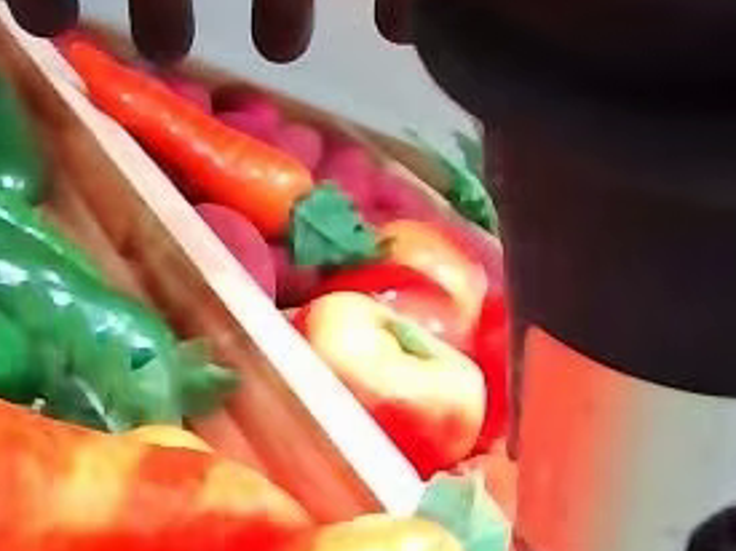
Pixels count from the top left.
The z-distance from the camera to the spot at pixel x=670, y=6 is 0.055m.
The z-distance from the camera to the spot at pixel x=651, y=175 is 0.063m.
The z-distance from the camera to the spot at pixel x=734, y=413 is 0.075m.
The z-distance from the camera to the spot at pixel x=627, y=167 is 0.063m.
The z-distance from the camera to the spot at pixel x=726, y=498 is 0.081m.
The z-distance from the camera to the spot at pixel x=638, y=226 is 0.067m.
